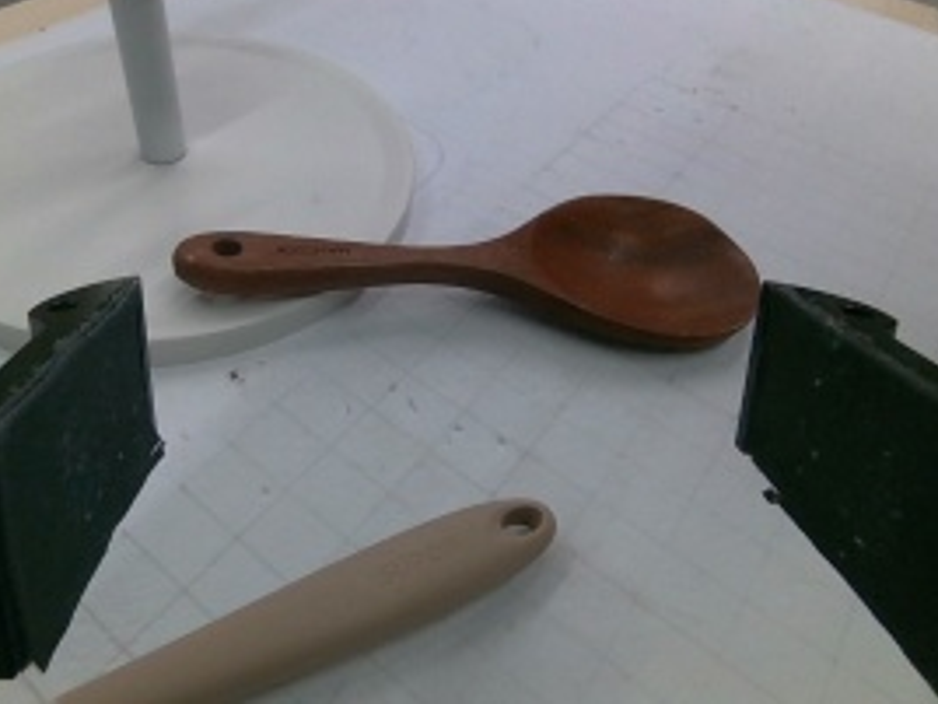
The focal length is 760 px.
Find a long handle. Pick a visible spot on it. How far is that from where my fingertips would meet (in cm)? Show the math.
Where the fingertips would meet: at (436, 333), depth ≈ 11.4 cm
Long handle: at (390, 590), depth ≈ 18.8 cm
Ahead = object depth − fingertip depth = 18.8 − 11.4 = 7.4 cm
Right of the fingertips ≈ -0.5 cm
Down from the fingertips ≈ 6.9 cm
Distance = √(ahead² + right² + down²) = √(7.4² + (-0.5)² + 6.9²) = 10.1 cm
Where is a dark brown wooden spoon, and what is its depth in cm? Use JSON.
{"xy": [621, 260], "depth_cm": 28.9}
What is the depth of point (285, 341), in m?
0.26
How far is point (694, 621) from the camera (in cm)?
20.4
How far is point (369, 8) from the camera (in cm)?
44.8
